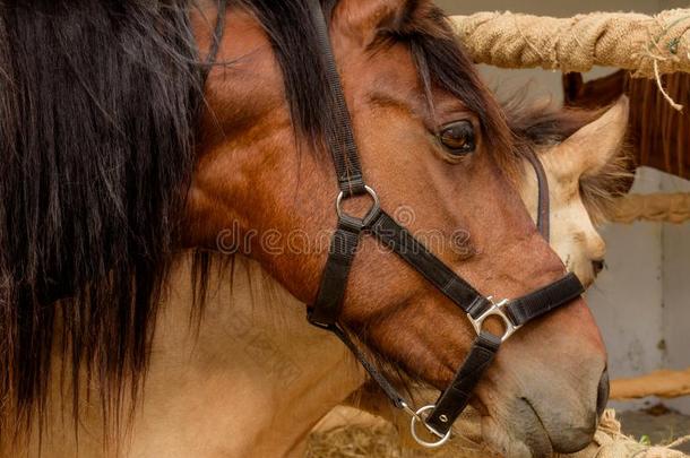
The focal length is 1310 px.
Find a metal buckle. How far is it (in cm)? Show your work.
Pixel: (496, 312)
Edges: (467, 313), (520, 326)
Span in pixels = √((520 − 467)² + (326 − 313)²) = 55 px
Real span ≈ 6.0 cm
Distance = focal length × real span / span in pixels = 1310 × 6.0 / 55 = 142.9 cm
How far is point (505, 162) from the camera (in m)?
1.492
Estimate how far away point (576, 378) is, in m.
1.440
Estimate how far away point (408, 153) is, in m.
1.425
